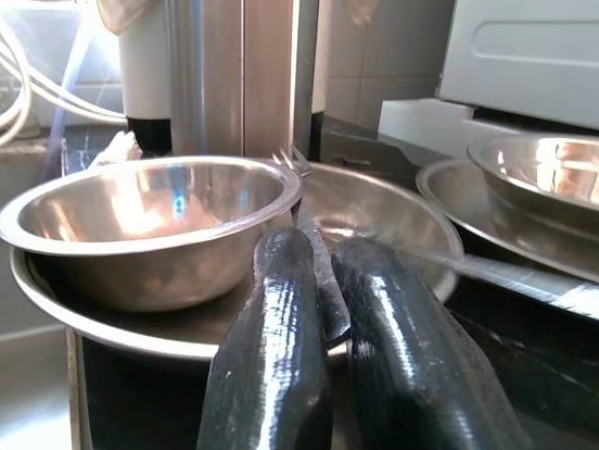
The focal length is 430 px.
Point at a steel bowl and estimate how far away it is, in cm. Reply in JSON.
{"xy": [168, 261], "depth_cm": 15.2}
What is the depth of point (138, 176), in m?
0.219
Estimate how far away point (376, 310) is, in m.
0.068
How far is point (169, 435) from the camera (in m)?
0.131
